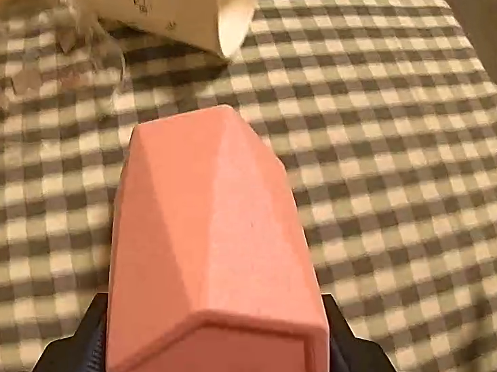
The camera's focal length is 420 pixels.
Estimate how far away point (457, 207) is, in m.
0.190
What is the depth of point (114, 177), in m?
0.189
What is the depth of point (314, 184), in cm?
19.2
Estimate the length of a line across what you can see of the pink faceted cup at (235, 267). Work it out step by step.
Physical size ≈ 5.3 cm
Endpoints: (108, 303), (308, 248)
Apparent size = √((308 - 108)² + (303 - 248)²) = 207 px
